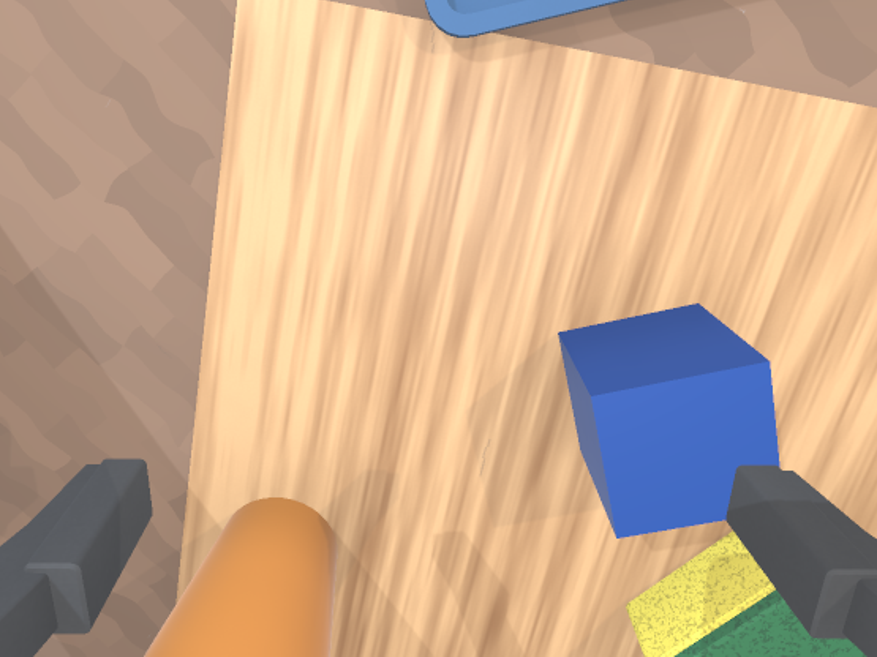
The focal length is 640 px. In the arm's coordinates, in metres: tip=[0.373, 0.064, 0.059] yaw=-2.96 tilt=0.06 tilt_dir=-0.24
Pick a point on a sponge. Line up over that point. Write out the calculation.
Sponge: pixel (724, 611)
Spot straight below the gripper: (436, 293)
Offset right in the picture ≈ 0.107 m
Offset up in the picture ≈ -0.107 m
Picture right, in the arm's axes = (cos(yaw), sin(yaw)) = (cos(-2.96), sin(-2.96)) = (-0.984, -0.181)
Picture up, in the arm's axes = (-sin(yaw), cos(yaw)) = (0.181, -0.984)
Move = offset right * picture right + offset up * picture up = 0.107 * (-0.984, -0.181) + (-0.107) * (0.181, -0.984) = (-0.125, 0.086) m
New position = tip + move = (0.373, 0.064) + (-0.125, 0.086) = (0.248, 0.150) m
Length of the move = sqrt((-0.125)^2 + 0.086^2) = 0.152 m
Lined up before the move (within 0.02 m)? 0.152 >= 0.02, so no
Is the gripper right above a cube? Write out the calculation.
Cube: pixel (667, 416)
Spot straight below the gripper: (436, 293)
Offset right in the picture ≈ 0.068 m
Offset up in the picture ≈ -0.019 m
Picture right, in the arm's axes = (cos(yaw), sin(yaw)) = (cos(-2.96), sin(-2.96)) = (-0.984, -0.181)
Picture up, in the arm's axes = (-sin(yaw), cos(yaw)) = (0.181, -0.984)
Move = offset right * picture right + offset up * picture up = 0.068 * (-0.984, -0.181) + (-0.019) * (0.181, -0.984) = (-0.070, 0.006) m
New position = tip + move = (0.373, 0.064) + (-0.070, 0.006) = (0.303, 0.070) m
Length of the move = sqrt((-0.070)^2 + 0.006^2) = 0.070 m
Lined up (within 0.02 m)? 0.070 >= 0.02, so no
